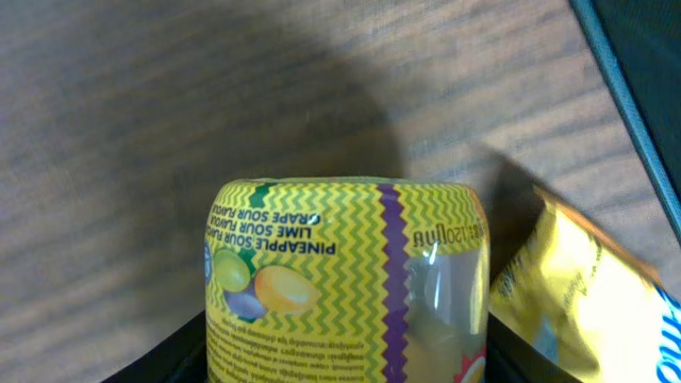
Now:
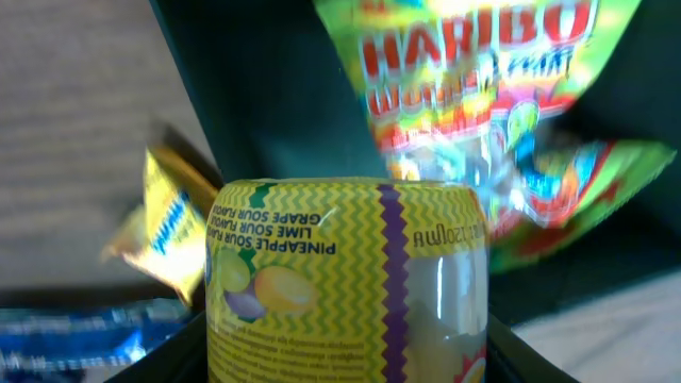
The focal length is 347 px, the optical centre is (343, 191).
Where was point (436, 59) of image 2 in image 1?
out of view
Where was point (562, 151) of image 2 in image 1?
out of view
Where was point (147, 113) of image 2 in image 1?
[465, 143]
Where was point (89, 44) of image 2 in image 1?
[361, 39]
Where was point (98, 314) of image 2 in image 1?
out of view
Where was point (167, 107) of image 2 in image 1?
[500, 126]
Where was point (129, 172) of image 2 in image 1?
hidden
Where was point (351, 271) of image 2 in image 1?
moved
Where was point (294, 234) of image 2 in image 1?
moved
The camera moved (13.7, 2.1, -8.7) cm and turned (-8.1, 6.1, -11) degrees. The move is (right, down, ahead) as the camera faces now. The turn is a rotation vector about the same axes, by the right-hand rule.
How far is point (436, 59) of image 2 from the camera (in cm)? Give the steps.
Match in image 1: out of view, so can't triangulate
Depth ~ 16.8 cm
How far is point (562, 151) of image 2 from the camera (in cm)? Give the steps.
Match in image 1: out of view, so can't triangulate
Depth ~ 18.0 cm
